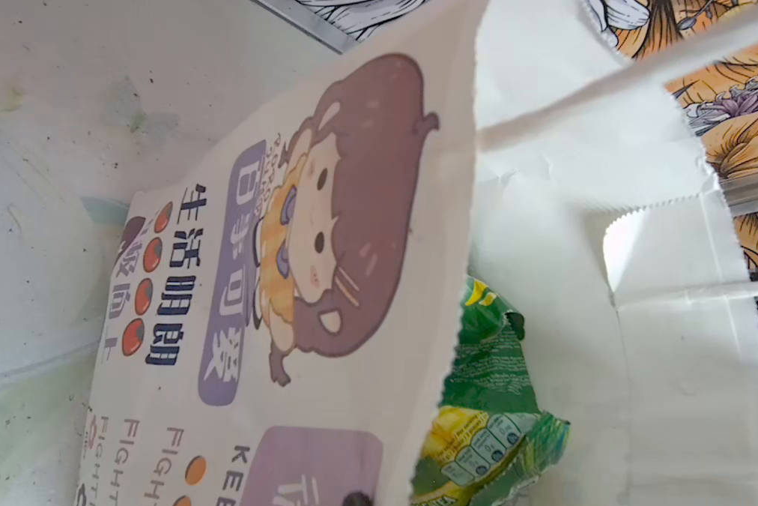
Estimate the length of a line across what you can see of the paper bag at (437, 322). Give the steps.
Real span ≈ 29.6 cm
Edge pixels: (105, 325), (756, 321)
Span in pixels = sqrt((756 - 105)^2 + (325 - 321)^2) = 651 px
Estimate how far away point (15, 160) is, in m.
0.270
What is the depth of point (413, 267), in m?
0.098
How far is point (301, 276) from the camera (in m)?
0.130
